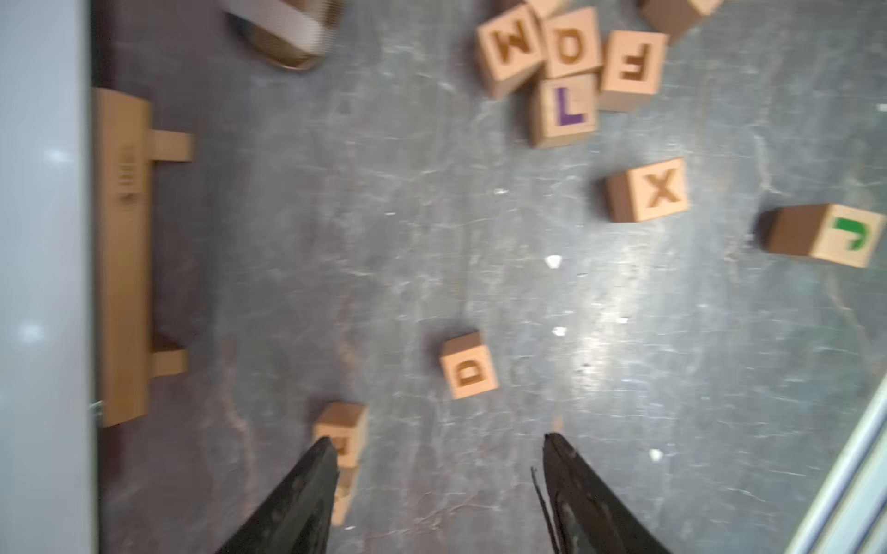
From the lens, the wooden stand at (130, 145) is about 0.183m away.
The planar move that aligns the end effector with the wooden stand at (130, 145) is 0.183m to the left and 0.069m up.
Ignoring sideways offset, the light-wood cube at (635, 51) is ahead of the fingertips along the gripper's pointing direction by 0.148m.
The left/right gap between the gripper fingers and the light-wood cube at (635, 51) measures 0.111m to the right.
